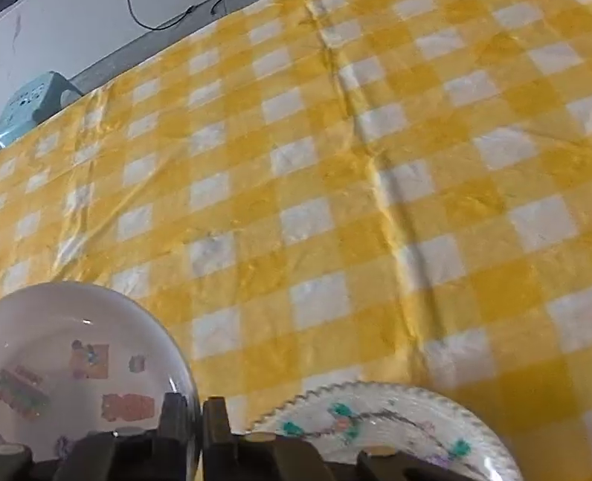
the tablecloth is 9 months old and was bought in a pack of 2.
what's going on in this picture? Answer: a black gripper is over a table covered in a yellow and white checked cloth, with a pale bowl with printed pictures and a scalloped-edge floral plate at the bottom and a light blue plastic stool in the far corner.
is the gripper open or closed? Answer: looks nearly closed
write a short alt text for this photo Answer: a table with a yellow and white checkered tablecloth, with decorated dishes near a black gripper.
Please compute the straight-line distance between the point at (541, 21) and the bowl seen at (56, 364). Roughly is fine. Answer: 368mm.
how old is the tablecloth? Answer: the tablecloth is 9 months old.
